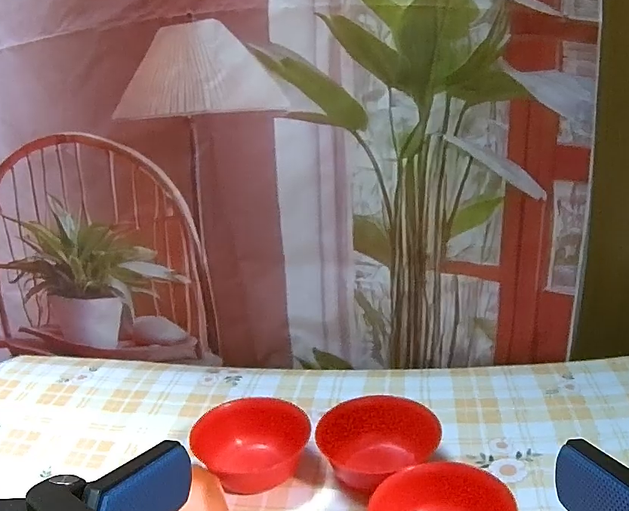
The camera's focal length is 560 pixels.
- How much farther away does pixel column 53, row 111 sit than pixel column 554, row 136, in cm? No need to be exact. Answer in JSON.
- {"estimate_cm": 11}
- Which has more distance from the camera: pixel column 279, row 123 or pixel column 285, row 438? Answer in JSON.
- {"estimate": "pixel column 279, row 123"}
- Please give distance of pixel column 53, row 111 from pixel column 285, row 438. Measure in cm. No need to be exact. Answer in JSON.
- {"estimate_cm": 56}
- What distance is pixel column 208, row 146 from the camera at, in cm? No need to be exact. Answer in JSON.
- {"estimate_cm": 72}
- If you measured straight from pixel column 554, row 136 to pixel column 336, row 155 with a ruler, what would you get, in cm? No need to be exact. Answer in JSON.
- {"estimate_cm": 27}
